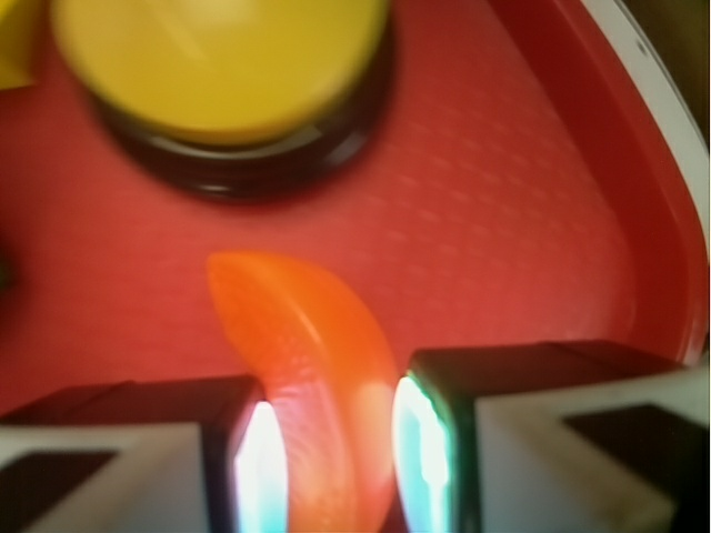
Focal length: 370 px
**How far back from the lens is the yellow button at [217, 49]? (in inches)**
Depth: 2.8 inches.

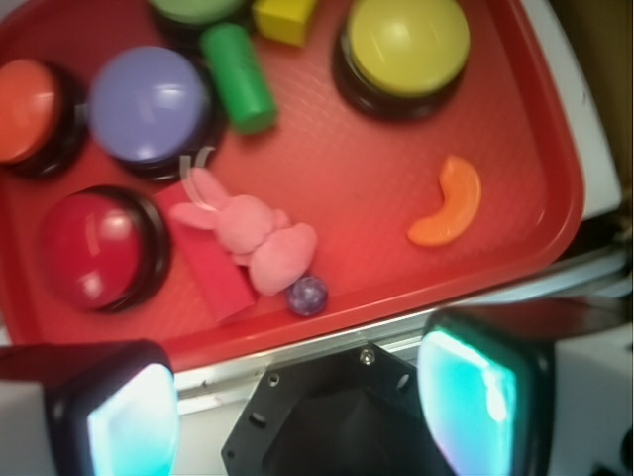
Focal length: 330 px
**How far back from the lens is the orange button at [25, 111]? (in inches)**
Depth: 7.3 inches.

